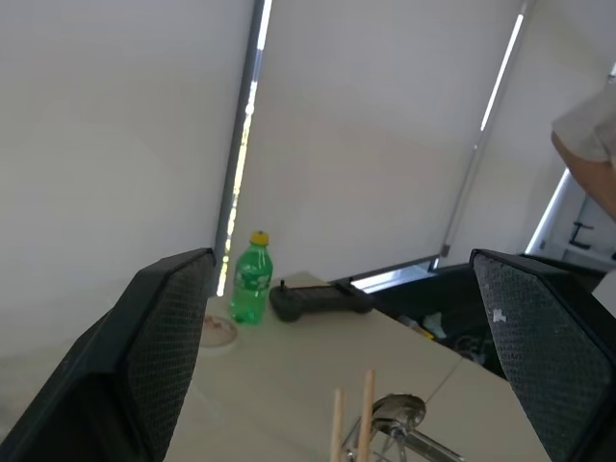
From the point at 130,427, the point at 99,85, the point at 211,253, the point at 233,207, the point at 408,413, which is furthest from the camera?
the point at 233,207

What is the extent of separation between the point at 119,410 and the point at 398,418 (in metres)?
0.265

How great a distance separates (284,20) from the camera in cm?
78.0

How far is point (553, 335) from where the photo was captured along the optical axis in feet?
0.232

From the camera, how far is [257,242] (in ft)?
2.168

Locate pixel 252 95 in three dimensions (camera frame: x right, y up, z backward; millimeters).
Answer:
(-113, 288, -794)

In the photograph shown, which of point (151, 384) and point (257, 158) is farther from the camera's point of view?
point (257, 158)

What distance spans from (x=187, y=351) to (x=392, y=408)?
9.34 inches

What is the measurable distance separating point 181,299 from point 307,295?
694 mm

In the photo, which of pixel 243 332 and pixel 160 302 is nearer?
pixel 160 302

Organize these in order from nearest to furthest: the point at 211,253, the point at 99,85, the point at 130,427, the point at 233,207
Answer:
the point at 130,427 → the point at 211,253 → the point at 99,85 → the point at 233,207

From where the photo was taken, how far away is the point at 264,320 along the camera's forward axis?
698 millimetres

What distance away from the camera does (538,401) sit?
76 mm

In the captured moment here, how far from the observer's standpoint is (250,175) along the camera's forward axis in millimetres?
854

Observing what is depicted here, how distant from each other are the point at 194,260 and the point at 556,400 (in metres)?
0.080

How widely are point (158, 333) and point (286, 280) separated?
2.708 feet

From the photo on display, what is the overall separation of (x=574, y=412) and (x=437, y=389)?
1.930 ft

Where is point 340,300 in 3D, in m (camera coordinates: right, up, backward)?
(0.069, -0.141, -0.797)

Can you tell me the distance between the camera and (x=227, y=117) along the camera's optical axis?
0.764 metres

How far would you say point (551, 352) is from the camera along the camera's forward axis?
7.1 cm

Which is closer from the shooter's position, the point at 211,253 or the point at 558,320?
the point at 558,320

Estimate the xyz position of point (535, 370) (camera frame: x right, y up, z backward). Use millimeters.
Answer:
(46, -28, -76)

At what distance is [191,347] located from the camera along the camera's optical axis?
87mm
